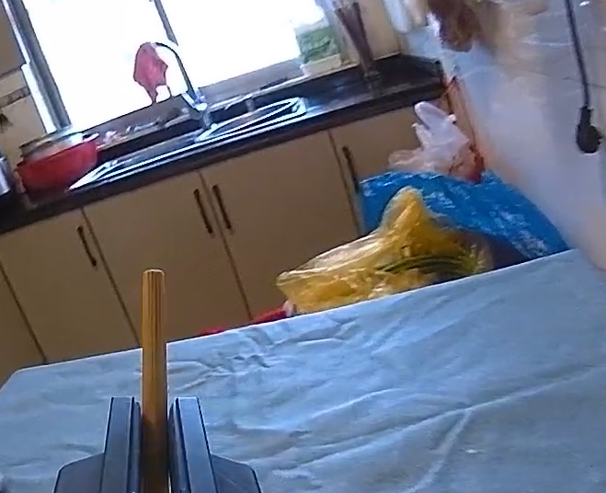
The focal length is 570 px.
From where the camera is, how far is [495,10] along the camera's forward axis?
845mm

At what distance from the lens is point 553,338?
449 millimetres

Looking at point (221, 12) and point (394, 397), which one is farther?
point (221, 12)

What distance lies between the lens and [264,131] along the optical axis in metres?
1.449

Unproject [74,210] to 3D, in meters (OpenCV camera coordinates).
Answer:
(-0.650, -0.108, 1.519)

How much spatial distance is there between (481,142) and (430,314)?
810mm

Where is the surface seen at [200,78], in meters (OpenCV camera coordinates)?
(-0.359, -0.626, 2.016)

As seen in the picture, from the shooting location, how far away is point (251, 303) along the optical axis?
162.8 centimetres

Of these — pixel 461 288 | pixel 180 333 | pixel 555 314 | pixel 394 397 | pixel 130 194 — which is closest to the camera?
pixel 394 397

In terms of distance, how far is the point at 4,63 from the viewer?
6.110ft

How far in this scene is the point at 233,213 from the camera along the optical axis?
1528mm

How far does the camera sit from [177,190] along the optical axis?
150.3 centimetres

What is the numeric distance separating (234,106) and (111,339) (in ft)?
2.852

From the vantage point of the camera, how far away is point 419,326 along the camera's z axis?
1.732 ft

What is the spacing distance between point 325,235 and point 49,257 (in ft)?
2.702

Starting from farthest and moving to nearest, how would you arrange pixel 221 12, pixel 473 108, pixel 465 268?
pixel 221 12 > pixel 473 108 > pixel 465 268

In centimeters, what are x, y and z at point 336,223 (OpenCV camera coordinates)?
(9.1, -6.3, 153.9)

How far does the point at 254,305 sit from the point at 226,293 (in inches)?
3.46

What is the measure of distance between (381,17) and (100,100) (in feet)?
3.677

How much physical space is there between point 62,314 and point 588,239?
4.876 ft

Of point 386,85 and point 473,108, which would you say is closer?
point 473,108

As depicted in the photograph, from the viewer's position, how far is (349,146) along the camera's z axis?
1463 millimetres

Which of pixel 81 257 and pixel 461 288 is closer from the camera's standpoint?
pixel 461 288
